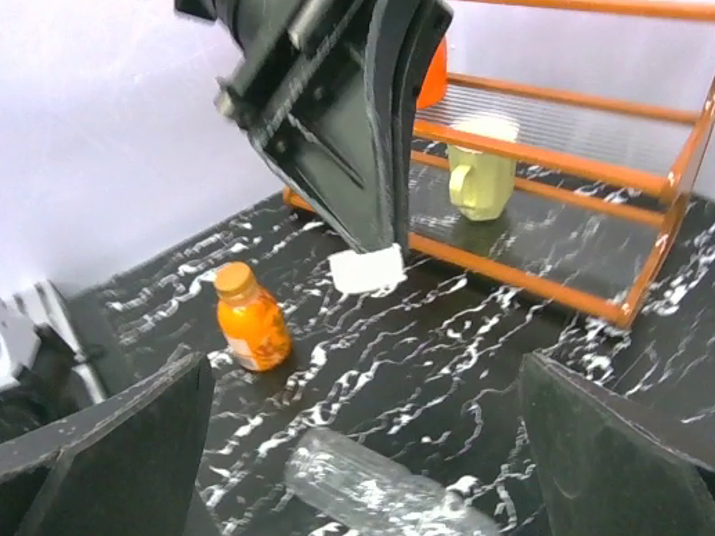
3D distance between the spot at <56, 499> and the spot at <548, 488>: 0.100m
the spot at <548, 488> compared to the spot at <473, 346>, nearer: The spot at <548, 488>
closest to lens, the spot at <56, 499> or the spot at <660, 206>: The spot at <56, 499>
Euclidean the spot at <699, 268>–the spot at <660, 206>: 0.115m
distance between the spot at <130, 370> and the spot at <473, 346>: 0.396m
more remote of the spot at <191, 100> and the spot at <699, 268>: The spot at <191, 100>
